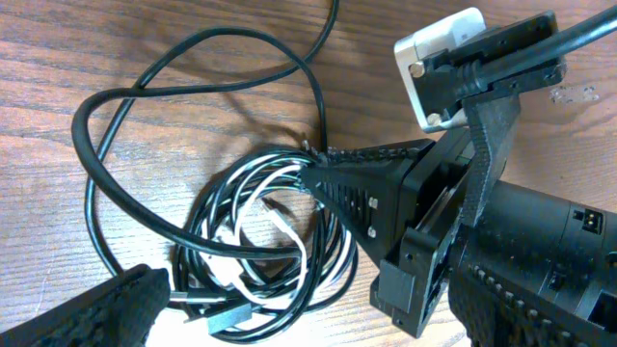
Depth-wise, which is further back, the spot at (561, 236) or the spot at (159, 36)? Tell me briefly.
Answer: That's the spot at (159, 36).
the depth at the spot at (479, 224) in meters? Tell me briefly.
Answer: It's 0.128 m away.
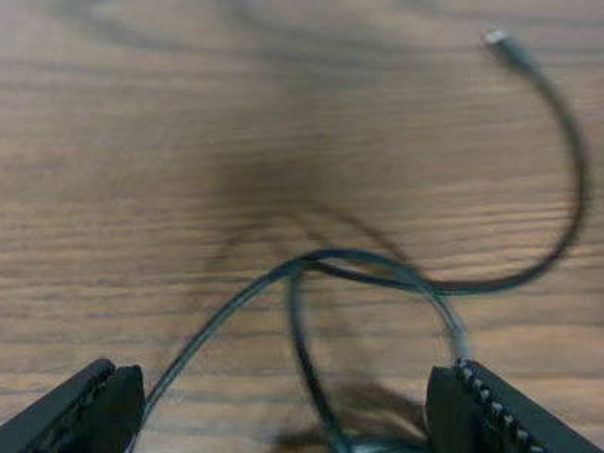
the depth at the spot at (395, 433) in meters? Tell me briefly.
Answer: It's 0.227 m away.
